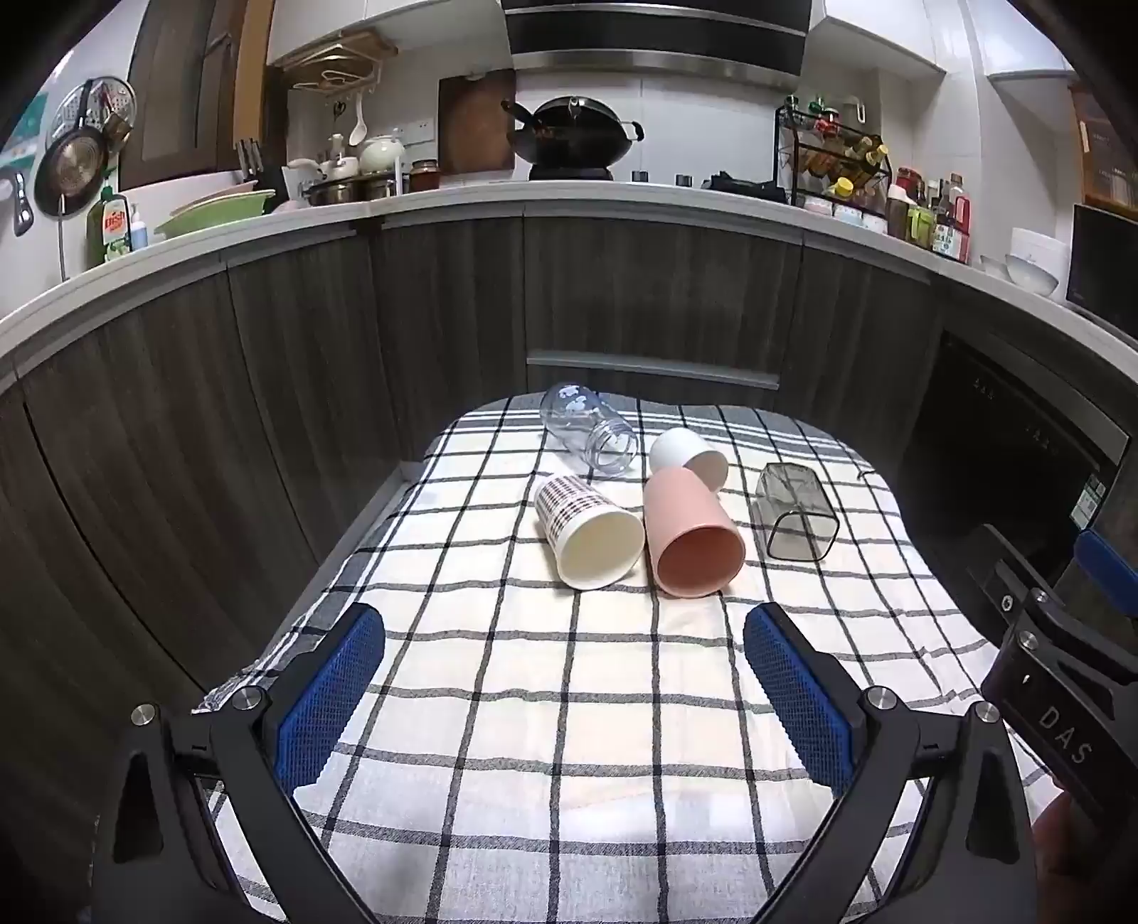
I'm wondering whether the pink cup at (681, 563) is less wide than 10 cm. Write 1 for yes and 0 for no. 1
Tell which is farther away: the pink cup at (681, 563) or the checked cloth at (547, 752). the pink cup
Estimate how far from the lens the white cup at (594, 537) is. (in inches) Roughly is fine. about 13 in
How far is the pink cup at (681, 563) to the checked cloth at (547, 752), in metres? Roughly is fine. about 0.19 m
